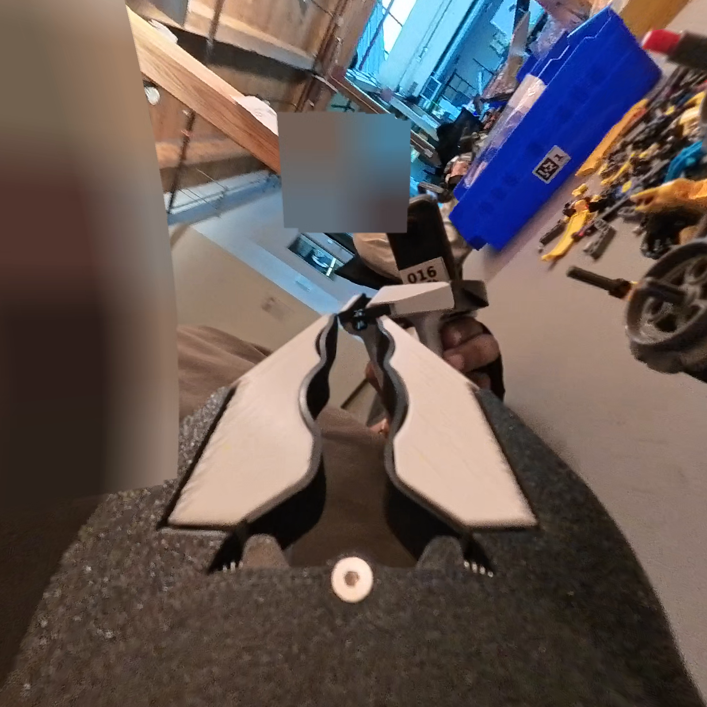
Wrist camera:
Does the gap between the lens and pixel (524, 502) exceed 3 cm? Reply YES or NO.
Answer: YES
